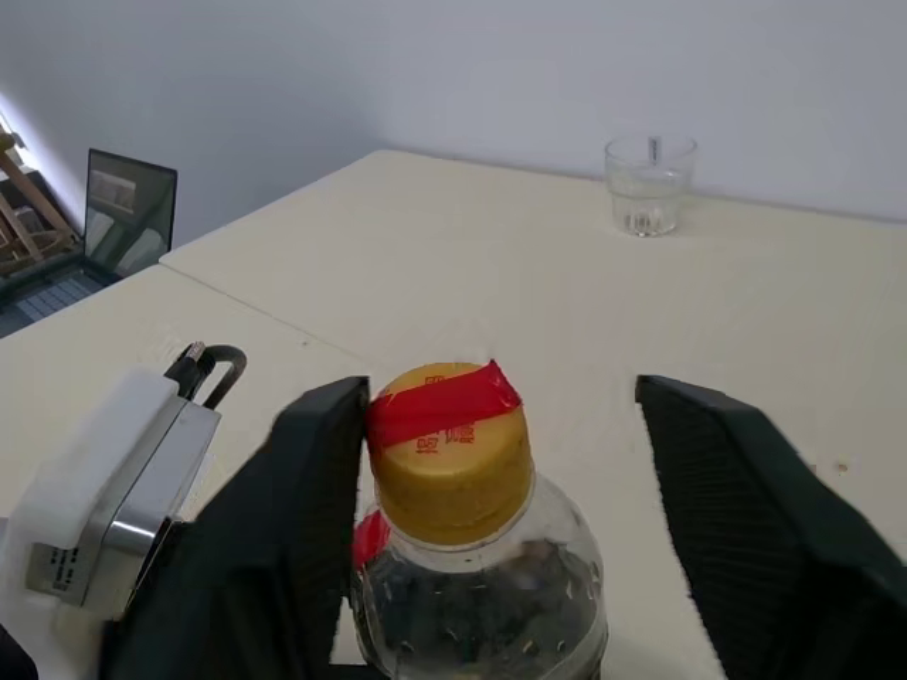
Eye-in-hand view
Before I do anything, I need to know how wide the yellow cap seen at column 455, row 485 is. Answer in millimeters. Roughly 28 mm.
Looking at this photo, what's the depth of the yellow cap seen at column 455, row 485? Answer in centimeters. About 8.9 cm from the camera.
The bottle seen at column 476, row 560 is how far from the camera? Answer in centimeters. 10.4 cm.
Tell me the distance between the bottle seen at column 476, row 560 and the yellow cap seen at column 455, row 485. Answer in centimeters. About 2.3 cm apart.
